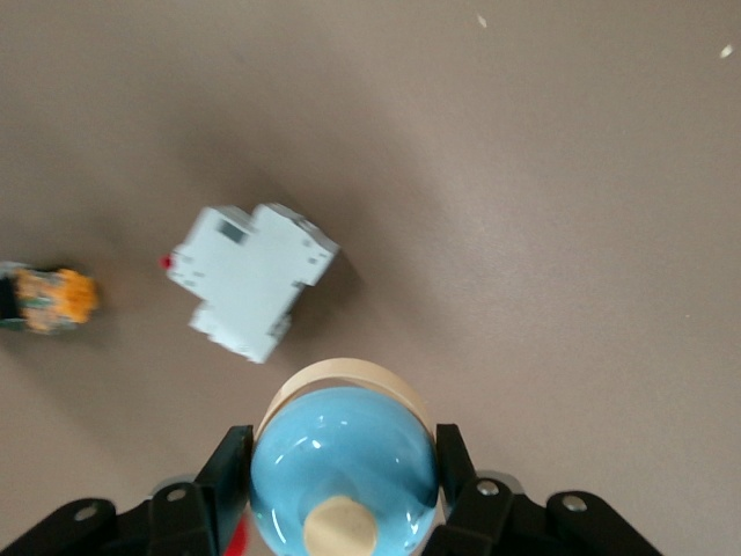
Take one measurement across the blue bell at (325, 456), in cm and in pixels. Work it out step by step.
Actual size ≈ 5.5 cm
Edges: (252, 456), (435, 456)
Size in the image = 435 − 252 = 183 px
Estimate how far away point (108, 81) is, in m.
0.25
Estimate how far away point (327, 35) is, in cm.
24.0
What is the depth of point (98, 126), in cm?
25.4
